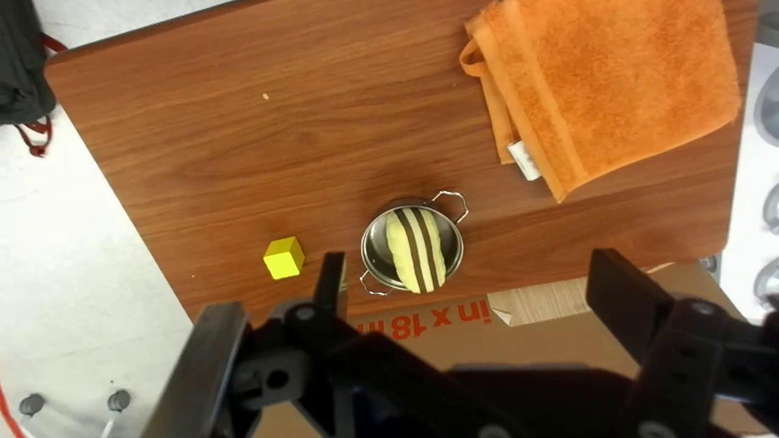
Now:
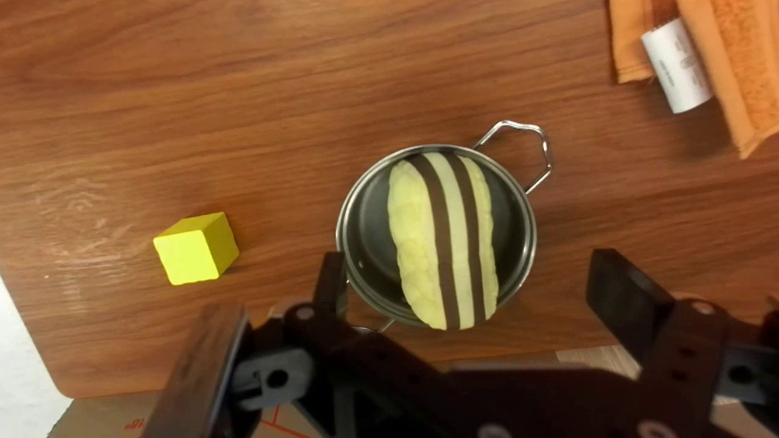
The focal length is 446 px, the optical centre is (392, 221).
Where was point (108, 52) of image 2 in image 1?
[227, 161]
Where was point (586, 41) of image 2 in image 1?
[483, 144]
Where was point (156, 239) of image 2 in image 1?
[264, 257]
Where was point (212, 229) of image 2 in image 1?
[292, 248]
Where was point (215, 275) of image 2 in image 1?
[297, 273]
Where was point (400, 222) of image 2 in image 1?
[393, 245]
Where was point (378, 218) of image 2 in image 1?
[381, 235]
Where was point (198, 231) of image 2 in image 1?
[287, 252]
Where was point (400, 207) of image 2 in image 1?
[392, 239]
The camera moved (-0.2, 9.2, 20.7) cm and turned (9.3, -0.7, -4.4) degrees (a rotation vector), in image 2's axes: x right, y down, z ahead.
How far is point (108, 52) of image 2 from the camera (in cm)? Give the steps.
Same point in image 1: (227, 161)
Lens distortion: small
Without the rotation = (227, 161) rotated by (-9.3, 0.7, 4.4) degrees = (237, 222)
Disparity in y = 222 - 52 = 170 px
Pixels from centre = 222 - 221 = 1 px
Depth = (focal length * move down - pixels from centre * move ahead) / disparity = (446 * 9.2 - 1 * 20.7) / 170 = (4103.2 - 20.7) / 170 = 4082.5 / 170 = 24.0 cm
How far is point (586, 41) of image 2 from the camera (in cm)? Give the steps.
Same point in image 1: (483, 144)
Lens distortion: small
Without the rotation = (483, 144) rotated by (-9.3, 0.7, 4.4) degrees = (490, 224)
Disparity in y = 224 - 41 = 183 px
Pixels from centre = 224 - 221 = 3 px
Depth = (focal length * move down - pixels from centre * move ahead) / disparity = (446 * 9.2 - 3 * 20.7) / 183 = (4103.2 - 62.1) / 183 = 4041.1 / 183 = 22.1 cm
